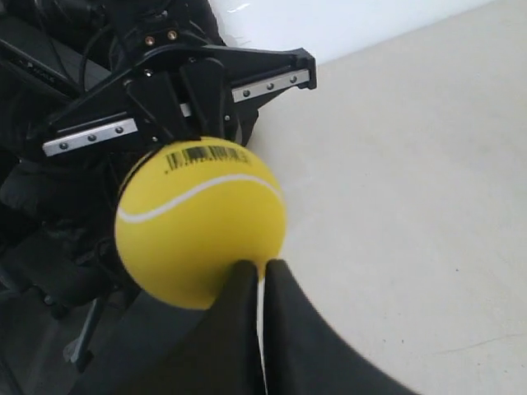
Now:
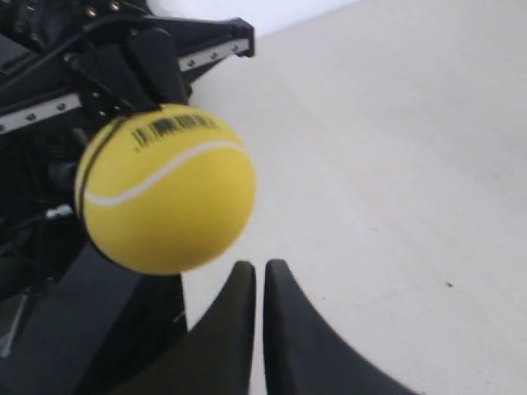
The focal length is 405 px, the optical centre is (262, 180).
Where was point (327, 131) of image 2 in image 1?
[399, 161]
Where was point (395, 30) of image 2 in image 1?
[473, 58]
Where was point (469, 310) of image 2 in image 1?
out of view
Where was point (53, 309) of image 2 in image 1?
[129, 319]
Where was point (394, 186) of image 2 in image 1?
[475, 222]
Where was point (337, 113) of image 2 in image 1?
[410, 142]
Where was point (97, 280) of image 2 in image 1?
hidden
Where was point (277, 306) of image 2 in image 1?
on the gripper
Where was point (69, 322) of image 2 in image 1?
[143, 334]
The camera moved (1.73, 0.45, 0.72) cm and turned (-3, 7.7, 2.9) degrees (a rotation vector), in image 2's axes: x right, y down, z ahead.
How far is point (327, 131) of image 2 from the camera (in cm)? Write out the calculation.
Same point in image 1: (399, 161)
Lens distortion: small
Corrected for the turn = (399, 161) rotated by (3, -7.7, -2.9) degrees = (339, 135)
Parallax in x = 339 - 327 = 12 px
Pixels from centre = 339 - 262 = 77 px
Depth = (focal length * move right - pixels from centre * move ahead) / parallax = (405 * 1.73 - 77 * 0.72) / 12 = (700.65 - 55.44) / 12 = 645.21 / 12 = 53.8 cm
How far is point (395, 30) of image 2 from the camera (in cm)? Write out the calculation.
Same point in image 1: (473, 58)
Lens distortion: small
Corrected for the turn = (473, 58) rotated by (3, -7.7, -2.9) degrees = (404, 33)
Parallax in x = 404 - 395 = 9 px, too small to triangulate
Depth ≈ 71.7 cm
